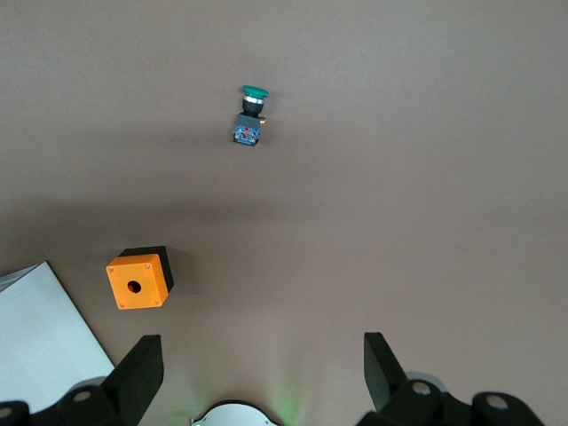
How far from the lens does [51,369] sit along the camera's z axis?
1.716 ft

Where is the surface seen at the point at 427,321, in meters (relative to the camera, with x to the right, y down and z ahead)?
(0.255, 0.194, 0.617)

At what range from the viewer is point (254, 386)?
0.676 m

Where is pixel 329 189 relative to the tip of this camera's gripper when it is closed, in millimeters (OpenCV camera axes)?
(79, -99, 375)

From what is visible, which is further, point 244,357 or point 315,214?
point 244,357

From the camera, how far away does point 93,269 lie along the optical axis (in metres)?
0.594

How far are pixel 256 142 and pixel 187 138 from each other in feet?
0.350

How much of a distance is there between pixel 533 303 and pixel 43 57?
0.876 meters

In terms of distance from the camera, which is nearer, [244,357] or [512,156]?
[512,156]

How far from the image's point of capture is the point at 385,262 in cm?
57.9

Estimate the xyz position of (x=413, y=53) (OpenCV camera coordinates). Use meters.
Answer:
(0.176, -0.222, 0.471)

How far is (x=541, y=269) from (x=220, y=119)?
0.584m

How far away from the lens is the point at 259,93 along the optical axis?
46.6 cm

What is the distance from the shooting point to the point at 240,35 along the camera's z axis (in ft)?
1.533

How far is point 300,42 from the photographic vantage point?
46.9 cm

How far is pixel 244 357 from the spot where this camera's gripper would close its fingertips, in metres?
0.538

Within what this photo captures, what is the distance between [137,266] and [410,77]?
486 mm

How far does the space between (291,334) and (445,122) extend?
44.1cm

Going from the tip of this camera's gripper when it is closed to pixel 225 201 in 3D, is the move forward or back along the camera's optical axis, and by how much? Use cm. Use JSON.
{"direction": "forward", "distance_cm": 38.5}

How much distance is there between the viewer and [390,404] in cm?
9.9

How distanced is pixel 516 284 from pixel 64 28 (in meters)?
0.808

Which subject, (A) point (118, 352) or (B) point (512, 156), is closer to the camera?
(B) point (512, 156)

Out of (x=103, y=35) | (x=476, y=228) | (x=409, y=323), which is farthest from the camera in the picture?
(x=409, y=323)

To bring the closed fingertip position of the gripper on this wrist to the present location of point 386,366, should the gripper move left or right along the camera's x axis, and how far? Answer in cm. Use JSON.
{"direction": "right", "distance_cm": 4.6}

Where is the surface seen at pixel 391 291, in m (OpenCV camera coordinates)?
(0.185, 0.135, 0.598)

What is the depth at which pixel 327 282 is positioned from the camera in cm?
59.5

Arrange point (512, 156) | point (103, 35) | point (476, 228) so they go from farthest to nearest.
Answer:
point (476, 228) > point (512, 156) > point (103, 35)
